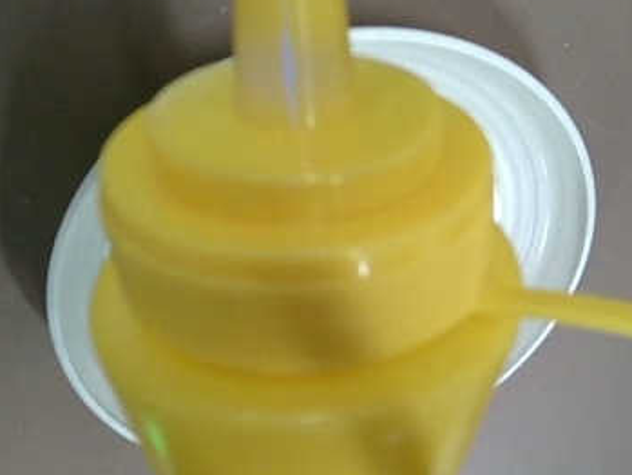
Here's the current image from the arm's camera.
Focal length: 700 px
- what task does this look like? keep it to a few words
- Handling a squeeze bottle near a plate
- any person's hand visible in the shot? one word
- No
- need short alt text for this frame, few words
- Yellow squeeze bottle over a white plate
- Is the separation between the bottle at (296, 359) and the camera under 40 cm?
- yes
